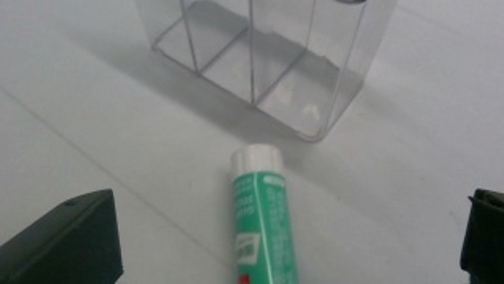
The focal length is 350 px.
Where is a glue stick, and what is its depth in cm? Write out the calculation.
Position in the image: (263, 252)
Opposite edges: (237, 260), (294, 256)
Apparent size = sqrt((294 - 237)^2 + (260 - 256)^2) = 57 px
Physical size: about 2.3 cm
Distance from the camera = focal length * physical size / apparent size = 350 * 2.3 / 57 = 14.1 cm
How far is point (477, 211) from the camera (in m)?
0.084
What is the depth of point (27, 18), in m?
0.232
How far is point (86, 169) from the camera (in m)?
0.182
